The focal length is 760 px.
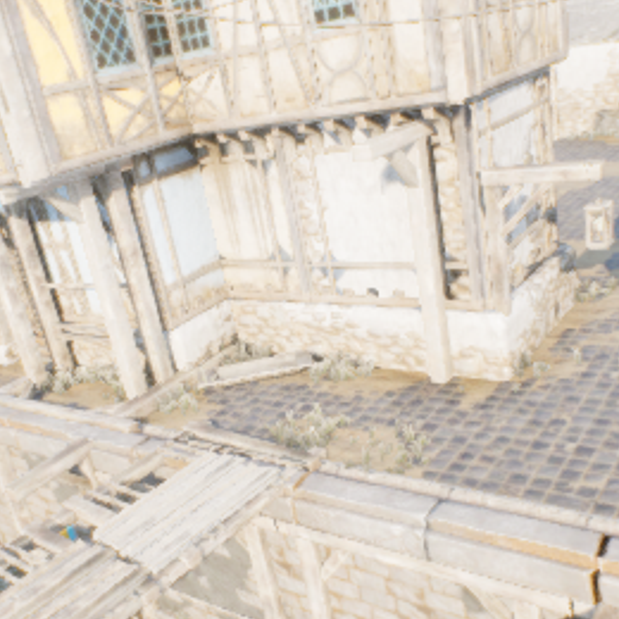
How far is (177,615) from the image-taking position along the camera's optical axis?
459 inches

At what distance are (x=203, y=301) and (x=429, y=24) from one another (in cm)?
611

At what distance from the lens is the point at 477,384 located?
1109cm

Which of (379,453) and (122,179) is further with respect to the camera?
(122,179)

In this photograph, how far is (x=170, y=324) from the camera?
12.6 m

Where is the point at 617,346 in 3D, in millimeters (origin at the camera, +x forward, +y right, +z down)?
(11477, 4561, 579)

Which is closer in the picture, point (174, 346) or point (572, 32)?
point (174, 346)

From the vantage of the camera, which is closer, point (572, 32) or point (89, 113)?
point (89, 113)

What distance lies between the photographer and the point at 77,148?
10308 millimetres

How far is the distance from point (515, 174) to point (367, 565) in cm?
526

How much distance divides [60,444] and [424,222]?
645 centimetres

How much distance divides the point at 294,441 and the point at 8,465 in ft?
18.6

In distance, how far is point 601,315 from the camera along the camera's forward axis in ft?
41.5

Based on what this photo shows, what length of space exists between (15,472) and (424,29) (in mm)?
9720

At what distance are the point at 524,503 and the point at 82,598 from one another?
4.72 metres

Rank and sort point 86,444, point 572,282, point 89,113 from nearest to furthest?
point 89,113 → point 86,444 → point 572,282

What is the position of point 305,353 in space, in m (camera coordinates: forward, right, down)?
(12.73, -0.08, 0.77)

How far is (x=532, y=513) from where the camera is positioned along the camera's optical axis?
8.02 meters

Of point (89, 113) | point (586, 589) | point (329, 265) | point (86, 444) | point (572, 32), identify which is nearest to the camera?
point (586, 589)

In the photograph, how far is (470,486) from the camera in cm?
871

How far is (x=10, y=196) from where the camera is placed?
10.1 metres

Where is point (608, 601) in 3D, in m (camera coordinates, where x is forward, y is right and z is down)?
(7.06, 2.76, 2.72)

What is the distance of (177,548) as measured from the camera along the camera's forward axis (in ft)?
26.4
